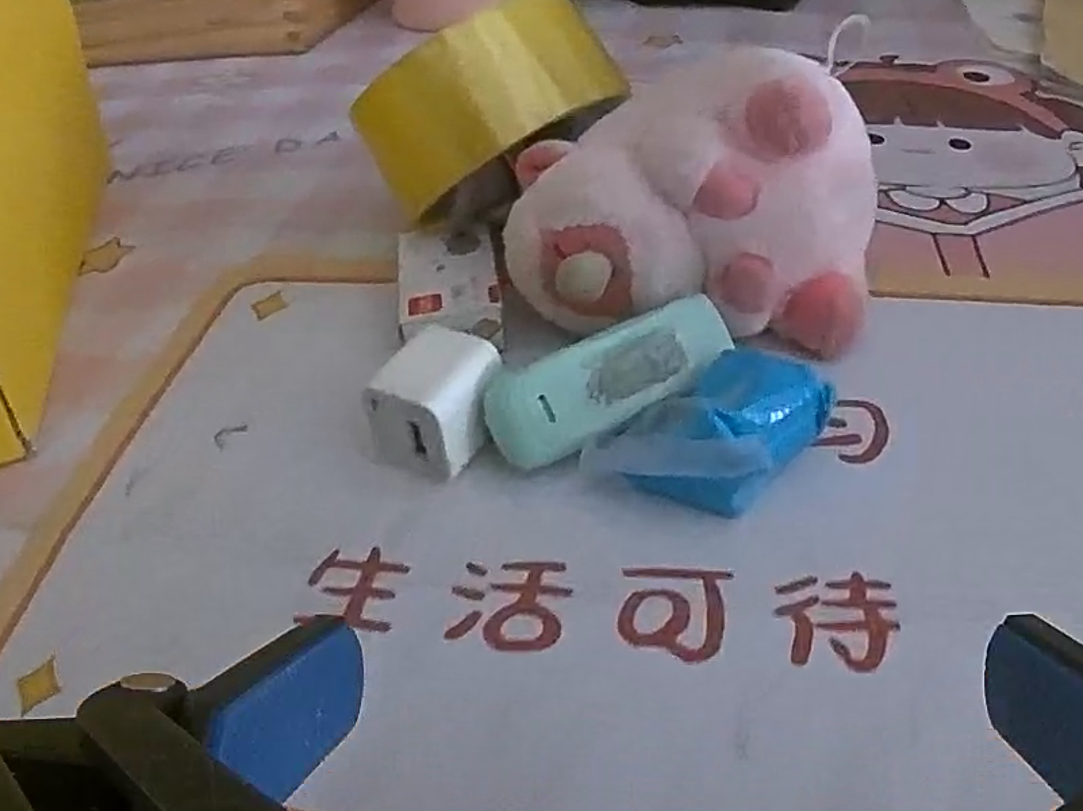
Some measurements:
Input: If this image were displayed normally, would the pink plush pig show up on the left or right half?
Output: right
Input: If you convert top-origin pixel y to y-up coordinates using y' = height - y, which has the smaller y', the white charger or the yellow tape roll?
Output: the white charger
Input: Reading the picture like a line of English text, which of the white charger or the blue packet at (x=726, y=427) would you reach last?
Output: the blue packet
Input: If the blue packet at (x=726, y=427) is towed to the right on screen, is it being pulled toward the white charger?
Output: no
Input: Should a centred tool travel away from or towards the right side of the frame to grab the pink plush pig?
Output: towards
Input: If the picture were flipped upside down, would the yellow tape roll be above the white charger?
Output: no
